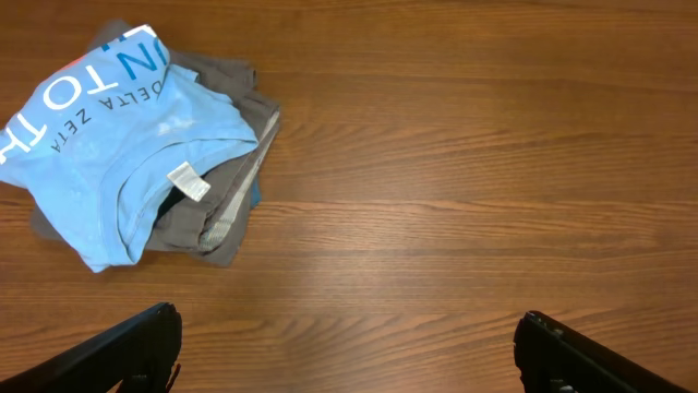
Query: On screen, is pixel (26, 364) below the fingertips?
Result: Yes.
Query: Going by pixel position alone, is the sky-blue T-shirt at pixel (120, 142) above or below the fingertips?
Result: In the shot, the sky-blue T-shirt at pixel (120, 142) is above the fingertips.
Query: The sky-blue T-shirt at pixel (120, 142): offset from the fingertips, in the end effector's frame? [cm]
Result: The fingertips will meet the sky-blue T-shirt at pixel (120, 142) after a gripper-frame move of 25.0 cm left, 4.3 cm down and 29.9 cm forward.
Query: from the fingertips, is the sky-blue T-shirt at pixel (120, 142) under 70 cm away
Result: yes
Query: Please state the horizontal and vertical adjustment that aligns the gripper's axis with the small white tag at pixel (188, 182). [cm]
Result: Aligning the claw with the small white tag at pixel (188, 182) in the gripper's own frame takes 18.9 cm left and 9.4 cm down.
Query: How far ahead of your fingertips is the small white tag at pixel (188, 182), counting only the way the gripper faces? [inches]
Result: The small white tag at pixel (188, 182) is 12.1 in ahead.
